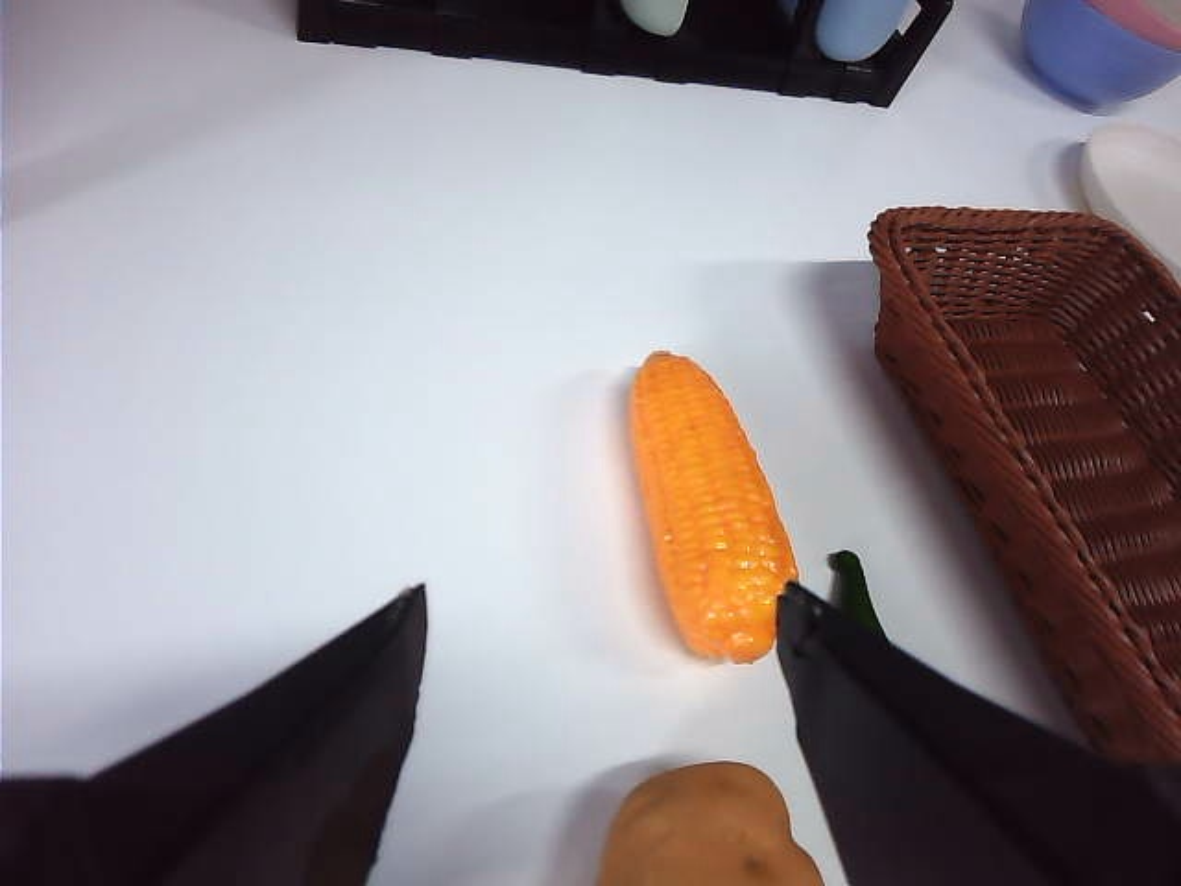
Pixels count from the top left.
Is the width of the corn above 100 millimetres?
Nope.

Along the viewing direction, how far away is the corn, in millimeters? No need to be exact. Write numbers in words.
Three hundred five millimetres.

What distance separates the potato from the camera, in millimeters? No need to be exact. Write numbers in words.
Two hundred thirty-three millimetres.

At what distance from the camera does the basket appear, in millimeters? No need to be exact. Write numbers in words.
Four hundred thirty millimetres.

